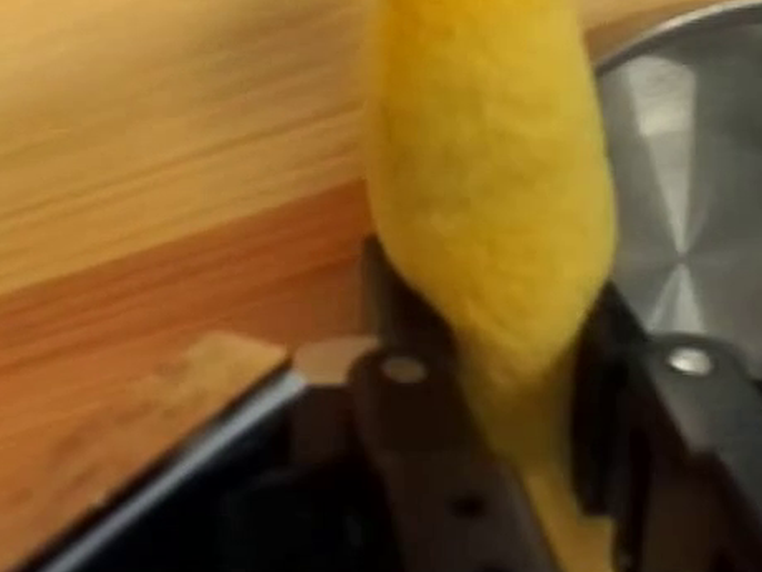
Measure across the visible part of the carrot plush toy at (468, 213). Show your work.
Physical size ≈ 2.8 cm
Endpoints: (374, 225), (614, 195)
Size in the image = √((614 − 374)² + (225 − 195)²) = 242 px
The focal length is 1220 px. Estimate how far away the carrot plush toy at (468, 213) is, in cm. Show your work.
Depth = focal length × physical size ÷ size in the image = 1220 × 2.8 ÷ 242 = 14.1 cm
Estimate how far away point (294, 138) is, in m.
0.20
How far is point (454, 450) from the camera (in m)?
0.11
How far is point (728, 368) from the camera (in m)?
0.13
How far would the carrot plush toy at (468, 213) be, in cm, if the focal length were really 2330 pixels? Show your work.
Depth = focal length × physical size ÷ size in the image = 2330 × 2.8 ÷ 242 = 27.0 cm
